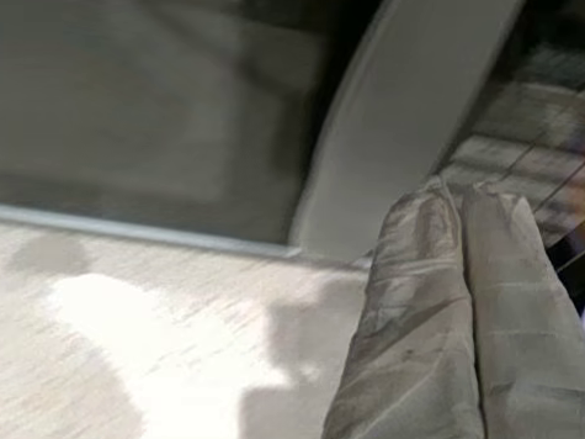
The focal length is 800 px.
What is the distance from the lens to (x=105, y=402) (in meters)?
0.376

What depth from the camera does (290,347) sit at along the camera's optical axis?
0.399 metres

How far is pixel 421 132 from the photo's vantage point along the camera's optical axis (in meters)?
0.261

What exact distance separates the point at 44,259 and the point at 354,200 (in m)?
0.170

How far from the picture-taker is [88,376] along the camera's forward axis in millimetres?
379

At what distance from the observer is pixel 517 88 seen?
239 mm

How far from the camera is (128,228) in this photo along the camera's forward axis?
397mm

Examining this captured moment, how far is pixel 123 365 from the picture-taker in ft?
1.260

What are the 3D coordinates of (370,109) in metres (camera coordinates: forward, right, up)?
(0.253, 0.025, 0.034)

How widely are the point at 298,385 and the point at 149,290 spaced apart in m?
0.086

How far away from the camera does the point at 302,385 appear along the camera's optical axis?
0.393 metres

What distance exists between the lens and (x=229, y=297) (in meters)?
0.404

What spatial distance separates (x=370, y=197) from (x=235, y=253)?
0.405 ft

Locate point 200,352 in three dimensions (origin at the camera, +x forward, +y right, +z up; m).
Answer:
(0.392, -0.044, -0.065)

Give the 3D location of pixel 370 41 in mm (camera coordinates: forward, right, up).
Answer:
(226, 22, 50)
